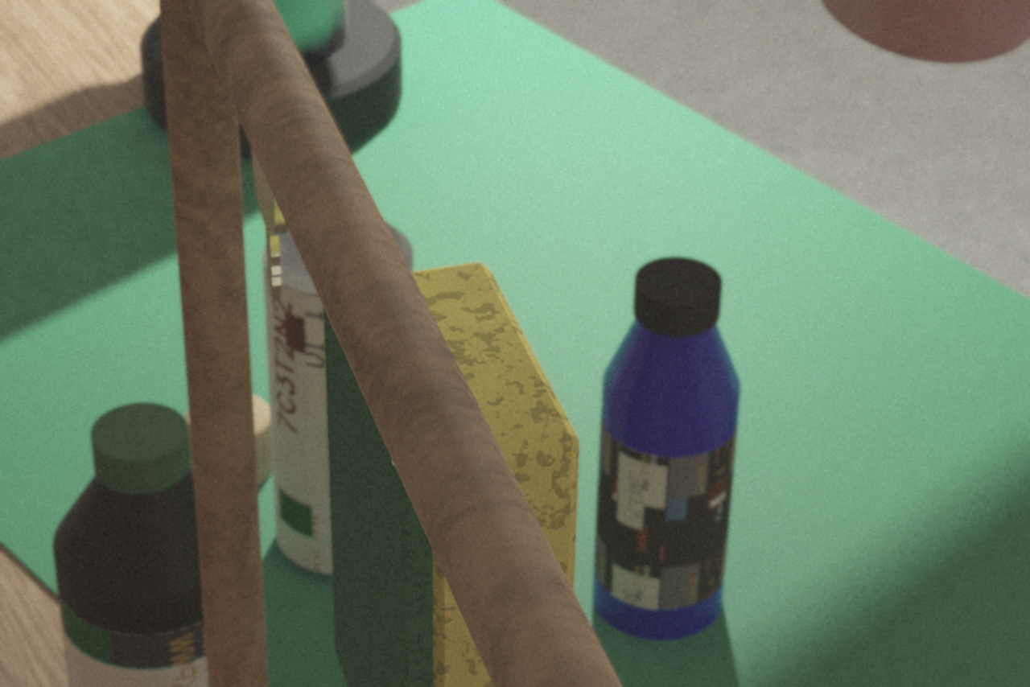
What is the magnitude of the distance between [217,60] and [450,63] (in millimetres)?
748

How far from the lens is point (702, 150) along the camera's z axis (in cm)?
118.2

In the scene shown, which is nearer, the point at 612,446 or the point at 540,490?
the point at 540,490

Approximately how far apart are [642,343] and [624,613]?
0.371ft

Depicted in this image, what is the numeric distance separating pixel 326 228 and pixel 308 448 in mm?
446

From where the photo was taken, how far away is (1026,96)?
2.636 m

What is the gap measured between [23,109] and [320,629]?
415 mm

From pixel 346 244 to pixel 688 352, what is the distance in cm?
40.6

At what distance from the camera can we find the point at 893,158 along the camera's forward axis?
2.525m

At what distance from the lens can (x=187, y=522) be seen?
0.765 metres

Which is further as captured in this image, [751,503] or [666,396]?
[751,503]

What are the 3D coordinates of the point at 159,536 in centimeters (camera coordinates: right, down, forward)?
(-11.0, 6.0, 76.1)

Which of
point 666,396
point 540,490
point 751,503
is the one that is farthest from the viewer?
point 751,503

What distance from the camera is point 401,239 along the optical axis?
2.841ft

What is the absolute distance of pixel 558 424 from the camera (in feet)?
1.455

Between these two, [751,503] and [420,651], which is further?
[751,503]

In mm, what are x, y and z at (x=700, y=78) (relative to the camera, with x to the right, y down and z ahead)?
(200, -286, 2656)

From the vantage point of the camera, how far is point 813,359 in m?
1.042

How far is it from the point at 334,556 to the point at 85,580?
0.876 feet

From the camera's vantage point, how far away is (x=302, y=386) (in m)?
0.869

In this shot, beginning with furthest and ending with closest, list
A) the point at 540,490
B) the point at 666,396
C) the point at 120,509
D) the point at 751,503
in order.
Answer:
the point at 751,503, the point at 666,396, the point at 120,509, the point at 540,490

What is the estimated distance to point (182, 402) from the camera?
100.9cm

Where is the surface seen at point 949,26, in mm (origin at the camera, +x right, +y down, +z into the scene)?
(151, -110, 851)
